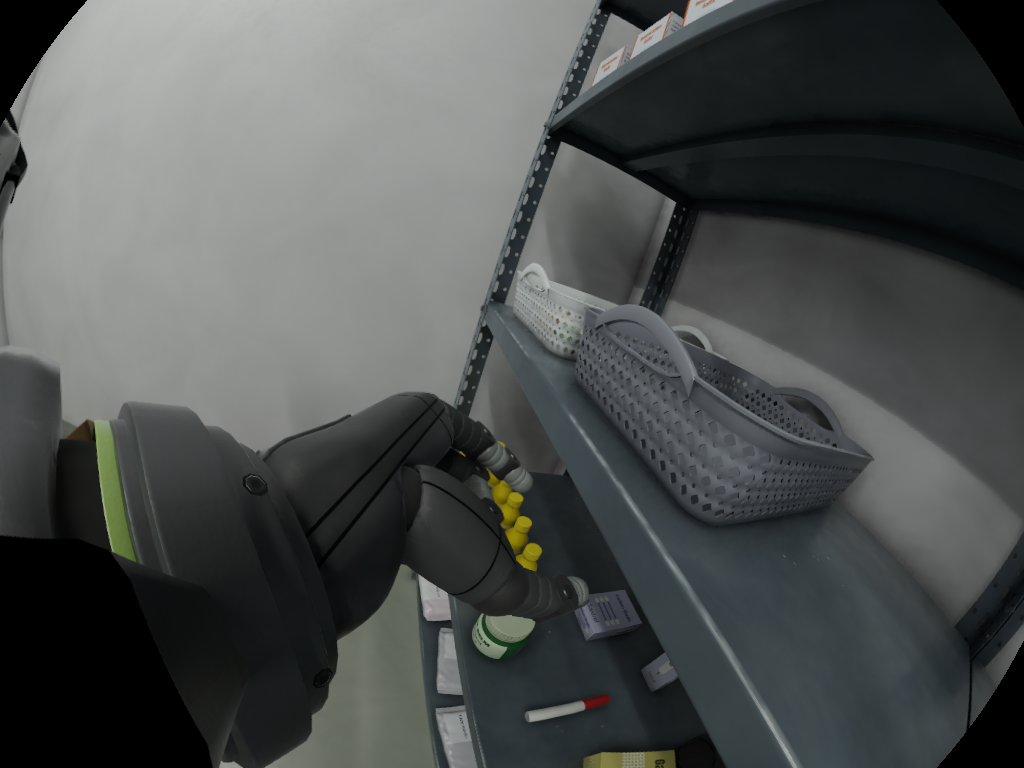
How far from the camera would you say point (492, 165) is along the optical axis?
0.670 m

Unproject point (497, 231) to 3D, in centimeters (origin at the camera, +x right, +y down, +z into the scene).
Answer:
(-3.3, -35.1, 74.1)

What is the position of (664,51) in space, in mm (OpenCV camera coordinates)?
(150, -327, 202)

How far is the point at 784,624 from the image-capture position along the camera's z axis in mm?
109

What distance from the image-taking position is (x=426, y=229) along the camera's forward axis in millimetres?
705

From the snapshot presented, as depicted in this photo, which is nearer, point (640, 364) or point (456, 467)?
point (456, 467)

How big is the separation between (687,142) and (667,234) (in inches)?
12.05

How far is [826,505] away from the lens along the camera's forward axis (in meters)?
0.257

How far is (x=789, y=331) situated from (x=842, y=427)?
0.595ft

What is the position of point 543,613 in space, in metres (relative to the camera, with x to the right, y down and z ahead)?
(0.010, 0.072, 0.091)

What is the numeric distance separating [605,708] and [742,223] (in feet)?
2.939

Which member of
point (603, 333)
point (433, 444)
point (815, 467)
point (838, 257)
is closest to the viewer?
point (433, 444)

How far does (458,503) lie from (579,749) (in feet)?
1.735

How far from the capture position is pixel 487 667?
38.6 centimetres

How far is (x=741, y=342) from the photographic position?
522mm

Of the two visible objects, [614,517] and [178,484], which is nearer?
[178,484]

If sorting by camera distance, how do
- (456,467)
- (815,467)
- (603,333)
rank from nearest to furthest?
(456,467) < (815,467) < (603,333)

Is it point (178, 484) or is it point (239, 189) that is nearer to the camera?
point (178, 484)

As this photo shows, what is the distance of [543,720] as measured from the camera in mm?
318

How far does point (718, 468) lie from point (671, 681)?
503 mm

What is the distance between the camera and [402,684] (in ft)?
2.067

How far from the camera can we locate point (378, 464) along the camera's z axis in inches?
2.63

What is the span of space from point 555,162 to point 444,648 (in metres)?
1.199
